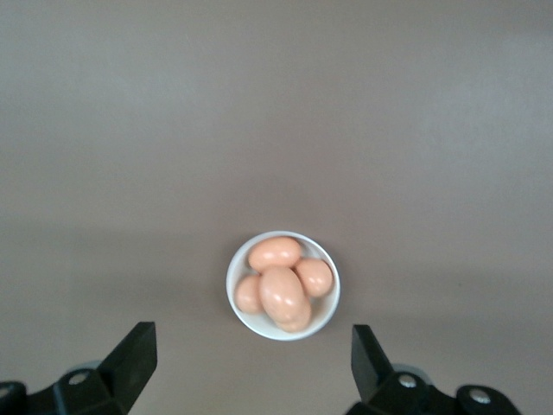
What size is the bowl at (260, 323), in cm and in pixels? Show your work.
Actual size ≈ 12.1 cm
Edges: (226, 285), (340, 285)
Apparent size = 340 − 226 = 114 px
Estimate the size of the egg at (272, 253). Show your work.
Actual size ≈ 5.8 cm
Edges: (248, 258), (301, 248)
Apparent size = √((301 − 248)² + (258 − 248)²) = 54 px
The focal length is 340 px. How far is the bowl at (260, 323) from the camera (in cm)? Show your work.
Distance = focal length × actual size / apparent size = 340 × 12.1 / 114 = 36.1 cm
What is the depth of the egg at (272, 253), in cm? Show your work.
Distance = focal length × actual size / apparent size = 340 × 5.8 / 54 = 36.5 cm
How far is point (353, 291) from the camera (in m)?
0.40
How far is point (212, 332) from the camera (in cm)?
41.6
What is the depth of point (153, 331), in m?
0.15
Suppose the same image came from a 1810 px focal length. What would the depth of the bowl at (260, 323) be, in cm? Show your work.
Distance = focal length × actual size / apparent size = 1810 × 12.1 / 114 = 192.1 cm
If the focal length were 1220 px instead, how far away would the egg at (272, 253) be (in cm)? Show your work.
Distance = focal length × actual size / apparent size = 1220 × 5.8 / 54 = 131.0 cm
